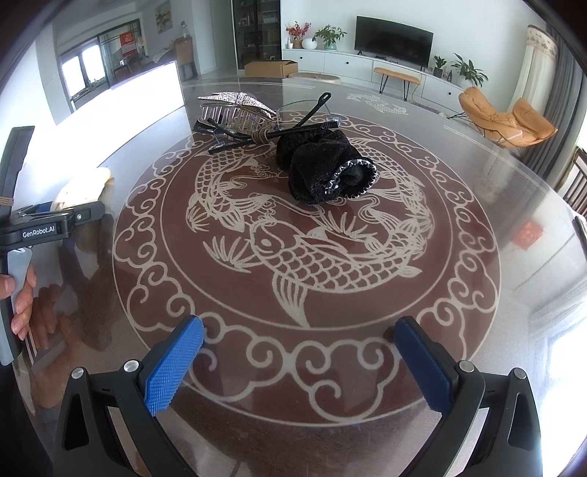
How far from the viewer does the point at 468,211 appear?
16.7 centimetres

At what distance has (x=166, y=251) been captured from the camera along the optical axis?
0.142 meters

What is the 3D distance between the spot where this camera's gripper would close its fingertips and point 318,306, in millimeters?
15

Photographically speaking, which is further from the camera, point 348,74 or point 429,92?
point 348,74

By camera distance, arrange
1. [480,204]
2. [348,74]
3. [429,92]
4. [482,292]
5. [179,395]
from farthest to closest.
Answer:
[348,74] > [429,92] > [480,204] > [482,292] > [179,395]

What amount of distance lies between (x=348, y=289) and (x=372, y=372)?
0.049 m

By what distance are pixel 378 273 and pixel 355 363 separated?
0.183 ft

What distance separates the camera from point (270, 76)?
212.4 cm

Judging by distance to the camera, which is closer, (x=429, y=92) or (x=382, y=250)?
(x=382, y=250)

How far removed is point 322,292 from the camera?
126 millimetres

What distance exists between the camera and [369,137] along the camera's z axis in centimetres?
23.2

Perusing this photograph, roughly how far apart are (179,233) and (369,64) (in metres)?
2.769

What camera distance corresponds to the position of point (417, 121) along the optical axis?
0.283 m

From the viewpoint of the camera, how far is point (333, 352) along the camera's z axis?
0.350 feet

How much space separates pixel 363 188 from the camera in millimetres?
141

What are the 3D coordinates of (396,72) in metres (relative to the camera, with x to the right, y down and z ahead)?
(1.069, -1.933, 1.676)

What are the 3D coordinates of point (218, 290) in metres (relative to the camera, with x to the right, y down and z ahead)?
(-0.046, 0.022, 0.126)

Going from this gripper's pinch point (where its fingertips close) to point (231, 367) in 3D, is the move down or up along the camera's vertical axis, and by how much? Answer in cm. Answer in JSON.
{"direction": "down", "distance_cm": 2.3}

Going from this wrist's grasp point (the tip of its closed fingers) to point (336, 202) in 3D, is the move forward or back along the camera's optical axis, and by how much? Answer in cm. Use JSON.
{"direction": "forward", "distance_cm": 3.7}

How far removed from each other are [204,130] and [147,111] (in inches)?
8.10

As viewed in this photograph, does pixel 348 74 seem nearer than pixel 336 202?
No

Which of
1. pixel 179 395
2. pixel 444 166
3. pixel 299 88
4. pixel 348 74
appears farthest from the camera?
pixel 348 74

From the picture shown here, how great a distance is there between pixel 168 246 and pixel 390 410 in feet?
0.567

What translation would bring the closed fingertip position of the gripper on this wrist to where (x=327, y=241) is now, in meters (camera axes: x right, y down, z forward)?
(0.019, -0.043, 0.017)

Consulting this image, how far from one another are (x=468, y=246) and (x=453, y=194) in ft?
0.216

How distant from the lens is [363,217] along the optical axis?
158mm

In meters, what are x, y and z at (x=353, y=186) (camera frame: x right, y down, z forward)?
(0.038, -0.044, 0.144)
